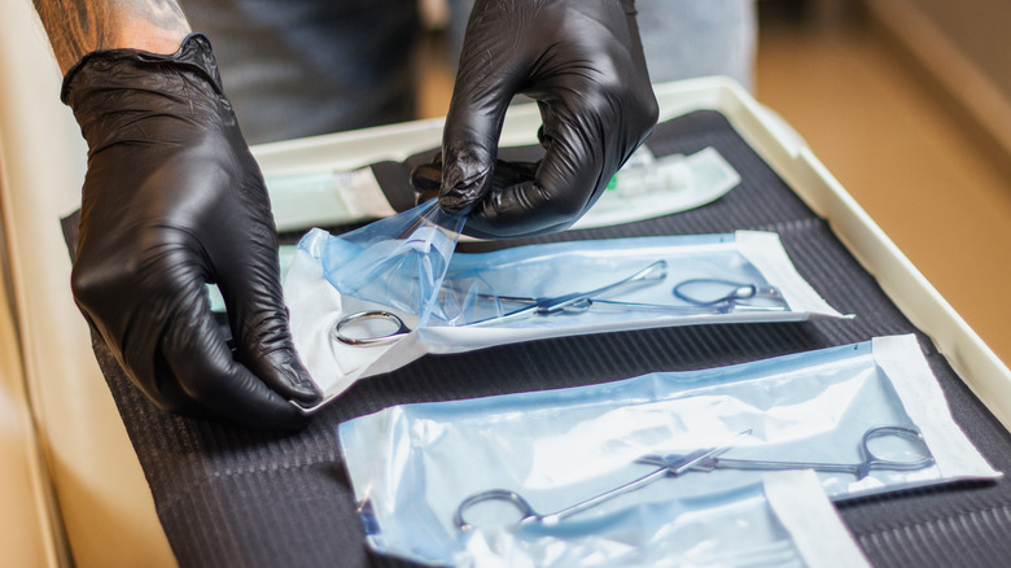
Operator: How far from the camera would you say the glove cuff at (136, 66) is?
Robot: Roughly 66.4 cm.
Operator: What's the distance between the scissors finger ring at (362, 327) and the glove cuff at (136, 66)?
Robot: Roughly 15.2 cm.
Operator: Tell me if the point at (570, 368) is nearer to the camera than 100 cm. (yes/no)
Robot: Yes.
